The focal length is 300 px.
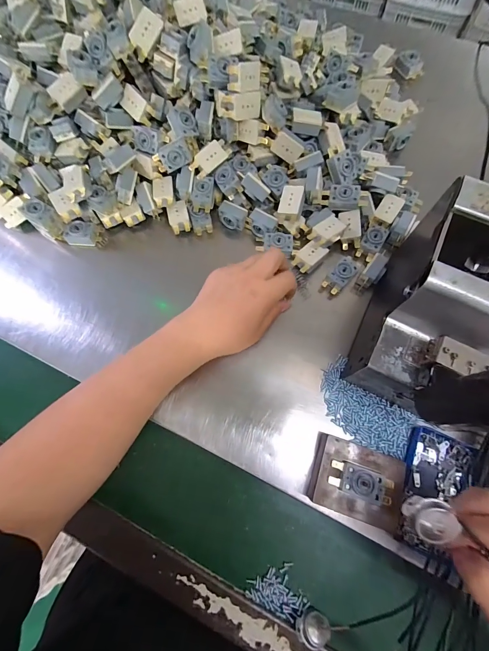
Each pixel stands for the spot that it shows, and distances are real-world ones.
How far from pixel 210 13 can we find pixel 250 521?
0.612 meters

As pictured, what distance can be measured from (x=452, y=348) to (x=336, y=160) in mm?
271

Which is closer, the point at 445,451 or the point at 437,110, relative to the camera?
the point at 445,451

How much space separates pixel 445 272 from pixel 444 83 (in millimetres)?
487

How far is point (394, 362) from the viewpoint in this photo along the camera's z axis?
270 mm

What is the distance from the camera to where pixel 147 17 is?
344 mm

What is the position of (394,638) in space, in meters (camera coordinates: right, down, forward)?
(0.127, 0.266, 0.252)

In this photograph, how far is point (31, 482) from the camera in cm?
24.8

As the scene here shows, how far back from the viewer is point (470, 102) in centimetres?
47.1

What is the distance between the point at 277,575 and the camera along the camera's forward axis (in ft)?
0.987

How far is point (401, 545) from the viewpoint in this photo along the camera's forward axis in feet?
0.913

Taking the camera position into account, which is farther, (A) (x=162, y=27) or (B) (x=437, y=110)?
(B) (x=437, y=110)

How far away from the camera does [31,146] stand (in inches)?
14.99

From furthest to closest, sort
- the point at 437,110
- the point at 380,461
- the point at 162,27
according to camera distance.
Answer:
1. the point at 437,110
2. the point at 162,27
3. the point at 380,461

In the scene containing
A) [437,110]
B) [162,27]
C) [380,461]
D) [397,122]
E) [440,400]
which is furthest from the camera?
[437,110]

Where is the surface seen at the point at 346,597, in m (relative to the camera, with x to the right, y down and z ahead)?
(0.102, 0.272, 0.297)

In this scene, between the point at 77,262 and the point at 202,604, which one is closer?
the point at 202,604

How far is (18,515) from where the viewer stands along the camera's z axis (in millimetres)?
241

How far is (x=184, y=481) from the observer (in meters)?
0.331

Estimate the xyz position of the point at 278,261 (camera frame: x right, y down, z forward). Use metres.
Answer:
(0.037, -0.070, 0.324)

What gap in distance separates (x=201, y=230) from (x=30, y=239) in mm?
243

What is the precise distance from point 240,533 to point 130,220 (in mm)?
402

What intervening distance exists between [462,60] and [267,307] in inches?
23.12
